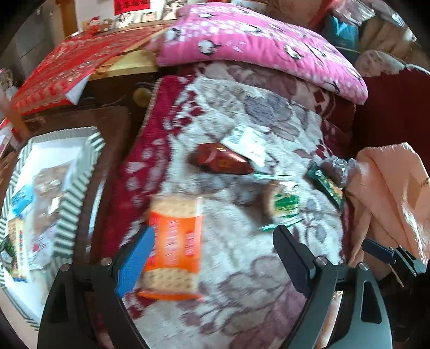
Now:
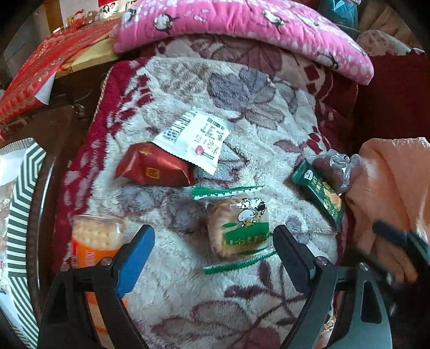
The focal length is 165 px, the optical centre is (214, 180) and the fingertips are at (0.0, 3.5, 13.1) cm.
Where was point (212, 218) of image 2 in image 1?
[266, 192]
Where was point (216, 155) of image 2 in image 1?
[262, 155]
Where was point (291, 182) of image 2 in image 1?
[307, 177]
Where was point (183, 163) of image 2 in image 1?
[244, 159]
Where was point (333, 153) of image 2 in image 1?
[335, 158]
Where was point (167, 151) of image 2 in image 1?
[233, 150]
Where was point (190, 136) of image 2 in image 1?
[246, 142]
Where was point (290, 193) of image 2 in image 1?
[307, 185]
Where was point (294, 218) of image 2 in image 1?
[311, 199]
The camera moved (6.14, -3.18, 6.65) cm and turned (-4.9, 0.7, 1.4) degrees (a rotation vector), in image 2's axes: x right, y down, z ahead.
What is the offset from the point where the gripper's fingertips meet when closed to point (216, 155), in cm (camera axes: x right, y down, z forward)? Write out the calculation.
Same point in image 1: (262, 155)
Lens distortion: small
With the camera's turn undone = (262, 155) rotated by (4.9, -0.7, -1.4) degrees = (260, 139)
Disparity in x = 260 - 216 = 44 px
Pixels from centre = 260 - 214 = 46 px
Depth = (focal length * move right - pixels from centre * move ahead) / disparity = (165 * 6.14 - 46 * 6.65) / 44 = (1013.1 - 305.9) / 44 = 707.2 / 44 = 16.1 cm
Right of the camera = (x - centre x) * depth / focal length = (216 - 214) * 16.1 / 165 = 0.2 cm
Down from the camera = (y - centre y) * depth / focal length = (155 - 180) * 16.1 / 165 = -2.4 cm
From the fingertips = (right, down, depth) - fingertips = (0.2, -2.4, 16.1) - (0.0, 3.5, 13.1) = (0.2, -5.9, 3.0) cm
Between the fingers? no
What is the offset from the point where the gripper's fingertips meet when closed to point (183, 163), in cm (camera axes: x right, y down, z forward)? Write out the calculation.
Same point in image 1: (244, 159)
Lens distortion: small
With the camera's turn undone = (244, 159) rotated by (4.9, -0.7, -1.4) degrees = (242, 144)
Disparity in x = 242 - 183 = 59 px
Pixels from centre = 242 - 214 = 28 px
Depth = (focal length * move right - pixels from centre * move ahead) / disparity = (165 * 6.14 - 28 * 6.65) / 59 = (1013.1 - 186.2) / 59 = 826.9 / 59 = 14.0 cm
Right of the camera = (x - centre x) * depth / focal length = (183 - 214) * 14.0 / 165 = -2.6 cm
Down from the camera = (y - centre y) * depth / focal length = (163 - 180) * 14.0 / 165 = -1.4 cm
From the fingertips = (right, down, depth) - fingertips = (-2.6, -1.4, 14.0) - (0.0, 3.5, 13.1) = (-2.6, -4.9, 0.9) cm
Between the fingers? no
